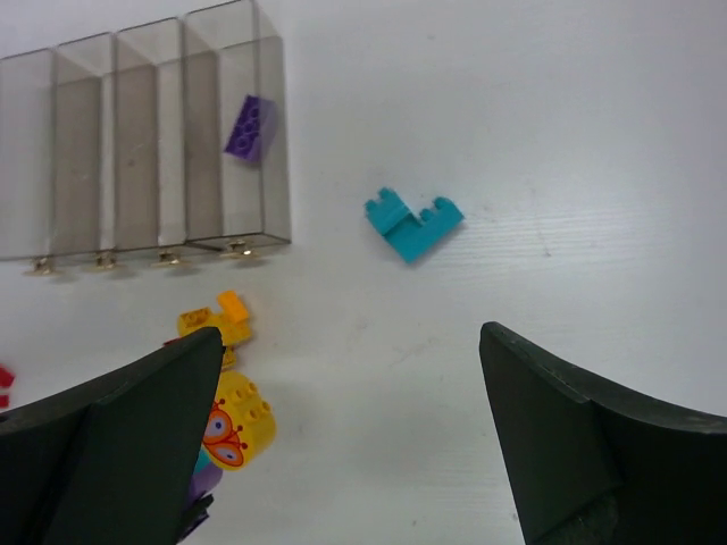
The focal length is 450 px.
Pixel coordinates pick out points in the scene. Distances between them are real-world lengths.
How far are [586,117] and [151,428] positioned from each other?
412 mm

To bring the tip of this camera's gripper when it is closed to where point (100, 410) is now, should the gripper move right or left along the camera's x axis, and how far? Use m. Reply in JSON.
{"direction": "left", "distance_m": 0.044}

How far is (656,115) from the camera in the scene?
374mm

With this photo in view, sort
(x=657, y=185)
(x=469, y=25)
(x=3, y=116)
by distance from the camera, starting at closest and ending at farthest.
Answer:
1. (x=657, y=185)
2. (x=469, y=25)
3. (x=3, y=116)

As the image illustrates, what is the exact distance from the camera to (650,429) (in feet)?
0.202

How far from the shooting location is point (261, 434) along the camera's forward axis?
0.990 feet

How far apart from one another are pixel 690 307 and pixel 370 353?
270mm

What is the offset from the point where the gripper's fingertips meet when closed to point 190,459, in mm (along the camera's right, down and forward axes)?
(-43, 31, -28)

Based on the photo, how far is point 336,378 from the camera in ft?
1.410

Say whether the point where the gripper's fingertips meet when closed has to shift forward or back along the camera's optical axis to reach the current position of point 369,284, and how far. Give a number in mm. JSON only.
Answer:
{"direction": "forward", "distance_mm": 278}

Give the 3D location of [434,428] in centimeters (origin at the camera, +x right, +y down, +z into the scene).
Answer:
(6.2, 13.8, 40.5)

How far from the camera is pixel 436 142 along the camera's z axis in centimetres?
41.8

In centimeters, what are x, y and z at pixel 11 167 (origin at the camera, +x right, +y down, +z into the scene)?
(-43.6, -13.4, 54.7)

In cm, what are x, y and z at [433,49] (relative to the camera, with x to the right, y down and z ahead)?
(6.4, -21.5, 42.4)

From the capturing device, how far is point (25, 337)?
0.528 m

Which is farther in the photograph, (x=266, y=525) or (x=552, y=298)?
(x=266, y=525)

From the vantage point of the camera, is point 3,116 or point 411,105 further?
point 3,116

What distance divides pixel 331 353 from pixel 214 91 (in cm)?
30.6

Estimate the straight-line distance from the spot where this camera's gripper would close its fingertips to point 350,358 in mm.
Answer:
285

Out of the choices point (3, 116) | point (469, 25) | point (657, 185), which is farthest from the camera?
point (3, 116)

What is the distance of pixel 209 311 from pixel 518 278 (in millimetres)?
294

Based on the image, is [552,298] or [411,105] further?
[411,105]

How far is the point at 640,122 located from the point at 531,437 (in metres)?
0.374

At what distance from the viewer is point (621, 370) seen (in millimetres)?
370

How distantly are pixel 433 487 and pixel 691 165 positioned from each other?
1.156 ft

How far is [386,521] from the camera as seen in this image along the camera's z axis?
41.2cm

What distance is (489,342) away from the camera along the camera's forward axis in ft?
0.454
